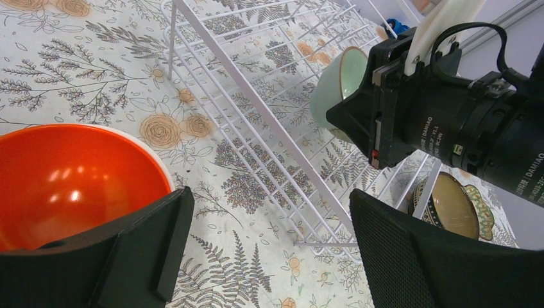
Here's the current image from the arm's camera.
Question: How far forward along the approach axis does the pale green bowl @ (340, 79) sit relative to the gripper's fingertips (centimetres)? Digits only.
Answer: 16.2

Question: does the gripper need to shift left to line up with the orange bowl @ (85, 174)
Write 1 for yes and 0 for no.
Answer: 1

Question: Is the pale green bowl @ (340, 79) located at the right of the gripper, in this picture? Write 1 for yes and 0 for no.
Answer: 1

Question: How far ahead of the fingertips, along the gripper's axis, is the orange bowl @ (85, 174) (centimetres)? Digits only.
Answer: 4.1

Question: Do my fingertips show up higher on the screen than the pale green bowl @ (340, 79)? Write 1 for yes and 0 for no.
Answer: 0

